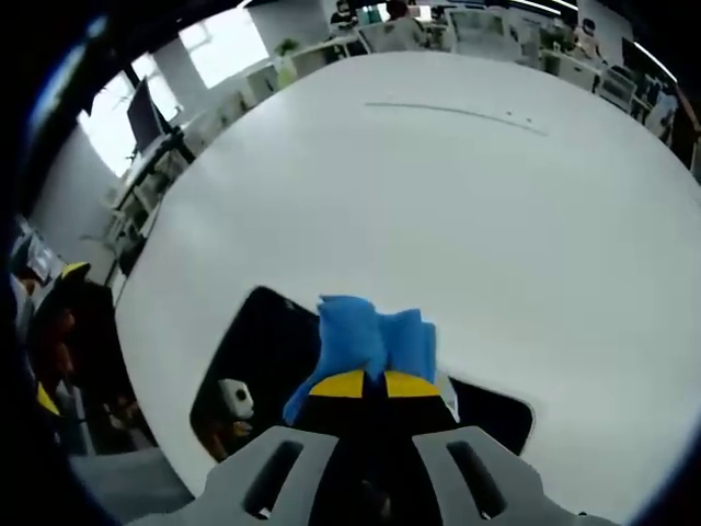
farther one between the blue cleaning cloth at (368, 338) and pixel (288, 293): Pixel (288, 293).
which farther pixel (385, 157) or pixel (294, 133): Pixel (294, 133).
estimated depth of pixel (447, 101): 284 mm.
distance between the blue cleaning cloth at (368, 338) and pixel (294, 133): 357 mm.
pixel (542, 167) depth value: 179 mm.
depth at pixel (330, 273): 173 mm.
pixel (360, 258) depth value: 174 mm.
